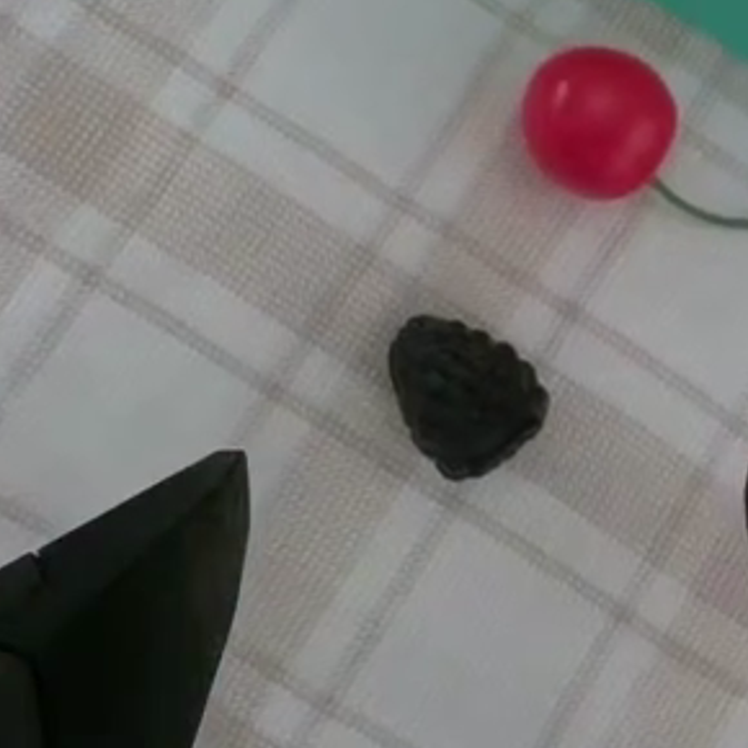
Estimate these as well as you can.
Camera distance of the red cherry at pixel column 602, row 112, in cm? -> about 13.2 cm
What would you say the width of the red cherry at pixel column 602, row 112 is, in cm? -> about 2.4 cm
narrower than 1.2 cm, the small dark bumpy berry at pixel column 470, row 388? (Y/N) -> N
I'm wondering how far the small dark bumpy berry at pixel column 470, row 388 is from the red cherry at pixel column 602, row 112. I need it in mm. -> about 48 mm
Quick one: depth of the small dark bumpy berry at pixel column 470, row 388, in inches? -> about 5.1 in
